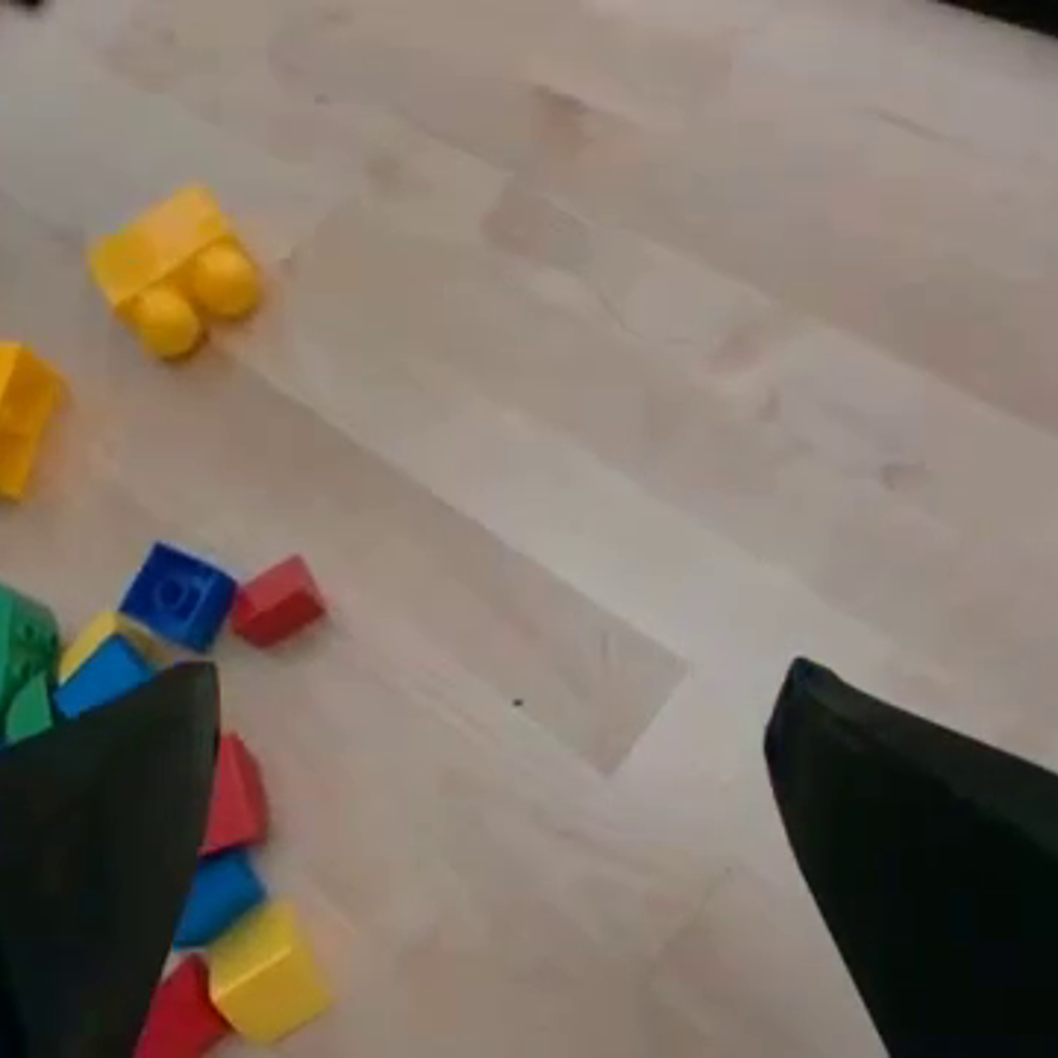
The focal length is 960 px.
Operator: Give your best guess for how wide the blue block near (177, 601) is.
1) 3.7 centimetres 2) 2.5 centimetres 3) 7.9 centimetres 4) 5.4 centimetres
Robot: 1
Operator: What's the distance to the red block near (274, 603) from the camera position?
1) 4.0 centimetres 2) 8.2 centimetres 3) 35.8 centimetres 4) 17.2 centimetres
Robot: 3
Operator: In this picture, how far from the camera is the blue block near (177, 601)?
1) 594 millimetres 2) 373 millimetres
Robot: 2
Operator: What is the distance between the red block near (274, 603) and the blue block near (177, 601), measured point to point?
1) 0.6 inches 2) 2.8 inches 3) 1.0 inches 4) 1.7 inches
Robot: 4
